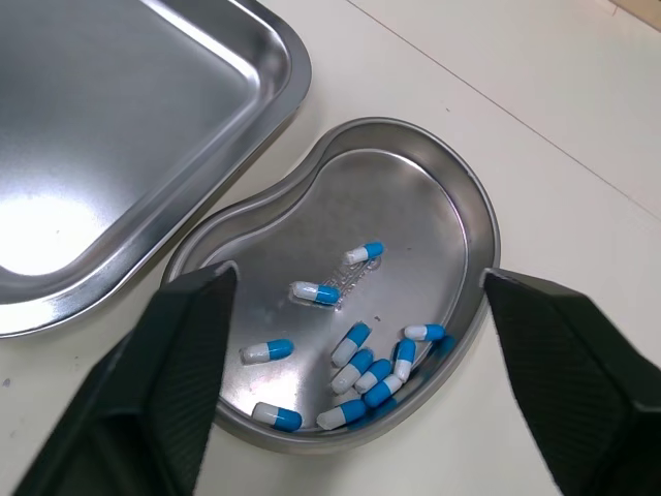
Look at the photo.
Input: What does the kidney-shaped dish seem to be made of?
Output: It seems to be made of shiny metal, probably stainless steel.
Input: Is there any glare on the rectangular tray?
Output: Yes, a bright patch of light reflects off the rectangular tray at the left.
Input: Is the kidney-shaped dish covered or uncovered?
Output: Uncovered, open at the top
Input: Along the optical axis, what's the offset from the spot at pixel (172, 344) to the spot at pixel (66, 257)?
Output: 0.099 m.
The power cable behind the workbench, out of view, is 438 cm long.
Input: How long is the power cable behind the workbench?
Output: 438 cm
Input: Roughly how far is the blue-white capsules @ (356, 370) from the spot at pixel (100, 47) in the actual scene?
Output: 0.210 m.
